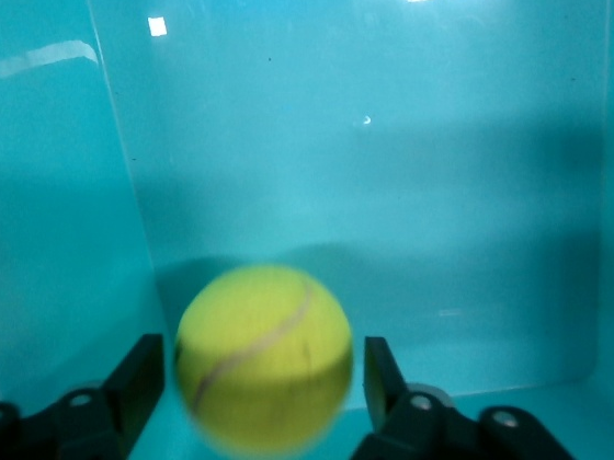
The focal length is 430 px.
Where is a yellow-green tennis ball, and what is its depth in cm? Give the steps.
Pixel: (263, 356)
Edges: (175, 360), (351, 360)
Apparent span = 351 - 175 = 176 px
Actual span ≈ 6.7 cm
Depth = focal length × actual span / apparent span = 430 × 6.7 / 176 = 16.4 cm
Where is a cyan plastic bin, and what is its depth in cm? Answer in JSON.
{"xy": [399, 117], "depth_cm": 19.3}
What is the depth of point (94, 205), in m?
0.167
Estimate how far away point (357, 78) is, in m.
0.189
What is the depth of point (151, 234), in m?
0.205
